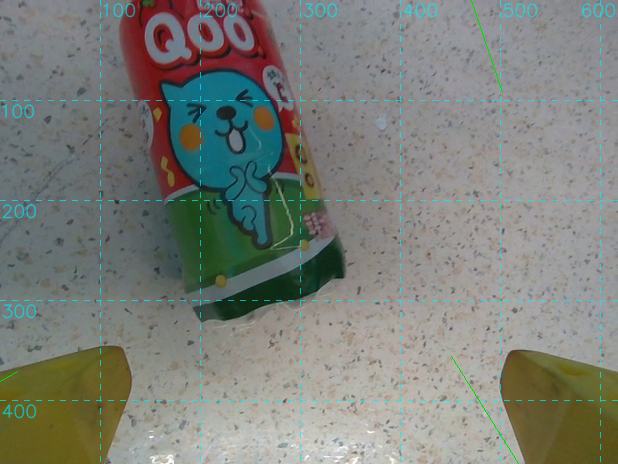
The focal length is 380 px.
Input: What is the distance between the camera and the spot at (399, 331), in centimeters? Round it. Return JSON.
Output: {"value_cm": 20}
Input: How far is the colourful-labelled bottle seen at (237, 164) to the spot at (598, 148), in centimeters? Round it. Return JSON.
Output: {"value_cm": 27}
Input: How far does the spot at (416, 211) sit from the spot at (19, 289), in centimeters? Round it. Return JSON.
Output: {"value_cm": 19}
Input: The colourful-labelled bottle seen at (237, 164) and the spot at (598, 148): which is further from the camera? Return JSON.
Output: {"value": "spot at (598, 148)"}
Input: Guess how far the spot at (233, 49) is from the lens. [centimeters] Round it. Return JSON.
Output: {"value_cm": 13}
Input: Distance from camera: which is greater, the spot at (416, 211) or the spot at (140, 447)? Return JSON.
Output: {"value": "spot at (416, 211)"}
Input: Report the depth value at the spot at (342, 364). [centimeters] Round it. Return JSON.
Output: {"value_cm": 19}
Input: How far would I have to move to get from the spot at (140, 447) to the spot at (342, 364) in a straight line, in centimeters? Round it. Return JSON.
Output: {"value_cm": 10}
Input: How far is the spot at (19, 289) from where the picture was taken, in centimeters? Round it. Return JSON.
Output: {"value_cm": 15}
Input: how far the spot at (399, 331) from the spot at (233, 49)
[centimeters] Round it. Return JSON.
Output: {"value_cm": 15}
